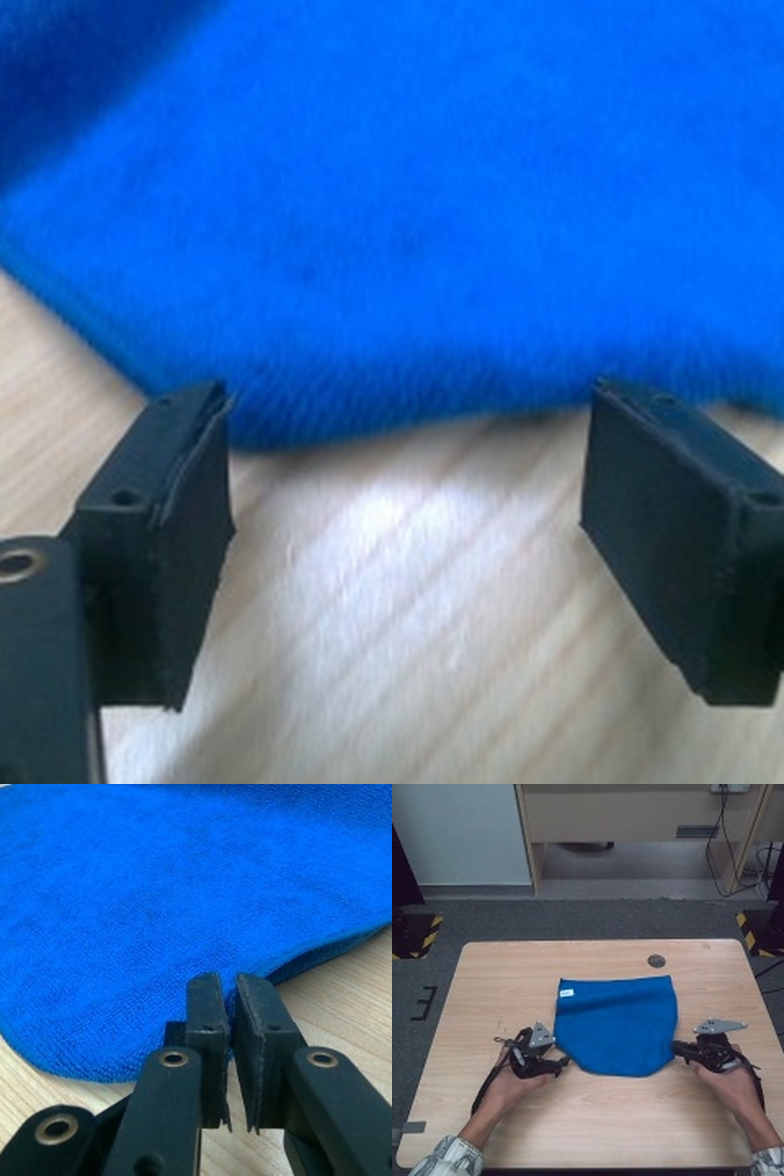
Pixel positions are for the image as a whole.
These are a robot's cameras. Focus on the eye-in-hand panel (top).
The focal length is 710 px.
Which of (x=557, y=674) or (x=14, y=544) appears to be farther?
(x=557, y=674)

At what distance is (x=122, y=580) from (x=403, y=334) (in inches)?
2.25

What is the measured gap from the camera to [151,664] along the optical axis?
0.068 metres

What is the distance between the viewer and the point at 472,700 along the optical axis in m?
0.101

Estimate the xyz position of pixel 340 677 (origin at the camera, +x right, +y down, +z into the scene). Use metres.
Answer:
(-0.008, 0.041, 0.102)

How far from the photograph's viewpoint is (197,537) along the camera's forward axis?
0.258 ft

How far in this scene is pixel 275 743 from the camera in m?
0.098

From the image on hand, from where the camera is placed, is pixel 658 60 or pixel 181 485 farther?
pixel 658 60

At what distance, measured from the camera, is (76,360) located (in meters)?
0.127

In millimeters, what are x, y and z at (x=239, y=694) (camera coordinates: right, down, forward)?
(-22, 44, 101)

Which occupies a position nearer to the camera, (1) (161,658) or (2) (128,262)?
(1) (161,658)

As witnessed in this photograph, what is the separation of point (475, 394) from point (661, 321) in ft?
0.099

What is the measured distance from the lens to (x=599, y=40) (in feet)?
0.550

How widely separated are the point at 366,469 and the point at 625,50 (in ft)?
0.386

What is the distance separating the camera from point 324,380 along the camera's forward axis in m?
0.102

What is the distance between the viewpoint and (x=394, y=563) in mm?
111

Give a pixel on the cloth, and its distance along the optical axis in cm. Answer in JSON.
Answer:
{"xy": [459, 197], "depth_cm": 13.7}

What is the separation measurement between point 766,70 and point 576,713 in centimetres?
14.4
